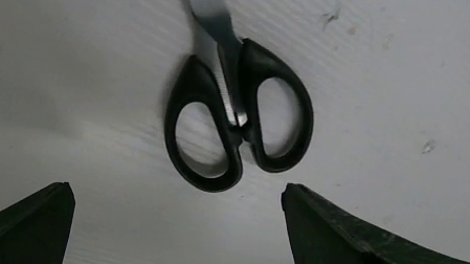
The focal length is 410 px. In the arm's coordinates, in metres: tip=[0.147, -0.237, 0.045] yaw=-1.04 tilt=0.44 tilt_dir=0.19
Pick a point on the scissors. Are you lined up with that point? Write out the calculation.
Scissors: at (222, 77)
Going straight down, the gripper lands at: (169, 150)
Gap right in the picture ≈ 0.023 m
Gap up in the picture ≈ 0.031 m
Picture right, in the arm's axes = (cos(yaw), sin(yaw)) = (cos(-1.04), sin(-1.04)) = (0.506, -0.862)
Picture up, in the arm's axes = (-sin(yaw), cos(yaw)) = (0.862, 0.506)
Move = gap right × picture right + gap up × picture up = 0.023 × (0.506, -0.862) + 0.031 × (0.862, 0.506) = (0.038, -0.004) m
New position = tip + move = (0.147, -0.237) + (0.038, -0.004) = (0.185, -0.241) m
Distance to move = √(0.038² + (-0.004)²) = 0.038 m
Lined up (within 0.02 m)? 0.038 ≥ 0.02, so no
